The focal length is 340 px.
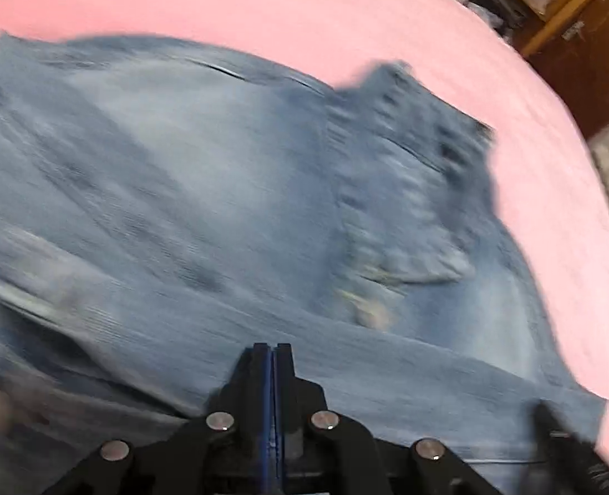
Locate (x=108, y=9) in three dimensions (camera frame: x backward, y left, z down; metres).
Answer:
(-0.179, 0.142, -0.183)

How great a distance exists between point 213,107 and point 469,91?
36.2 centimetres

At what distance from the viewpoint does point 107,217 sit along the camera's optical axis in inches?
4.45

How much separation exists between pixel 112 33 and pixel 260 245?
18.2 centimetres

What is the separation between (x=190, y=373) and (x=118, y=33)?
217 millimetres

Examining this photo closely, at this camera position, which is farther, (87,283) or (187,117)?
(187,117)

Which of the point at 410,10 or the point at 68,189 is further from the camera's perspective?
the point at 410,10

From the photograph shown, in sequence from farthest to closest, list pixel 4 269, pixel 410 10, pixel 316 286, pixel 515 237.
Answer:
pixel 410 10, pixel 515 237, pixel 316 286, pixel 4 269

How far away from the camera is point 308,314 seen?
5.19 inches

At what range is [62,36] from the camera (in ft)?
0.501

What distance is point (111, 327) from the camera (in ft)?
0.329

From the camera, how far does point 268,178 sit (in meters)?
0.159

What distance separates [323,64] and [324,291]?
19.1cm

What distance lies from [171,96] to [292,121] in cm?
6.9

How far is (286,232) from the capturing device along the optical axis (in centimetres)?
14.8

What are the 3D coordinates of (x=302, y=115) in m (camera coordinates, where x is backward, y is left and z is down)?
(-0.192, 0.001, -0.078)

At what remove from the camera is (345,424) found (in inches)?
3.00

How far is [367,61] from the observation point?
0.279 meters

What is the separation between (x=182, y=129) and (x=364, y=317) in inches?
4.83

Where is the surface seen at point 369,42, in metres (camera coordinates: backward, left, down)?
(-0.303, -0.070, -0.211)

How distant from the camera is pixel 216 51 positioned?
7.68 inches

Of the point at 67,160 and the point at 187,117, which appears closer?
the point at 67,160

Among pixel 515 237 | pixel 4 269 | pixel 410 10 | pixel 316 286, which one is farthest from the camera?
pixel 410 10
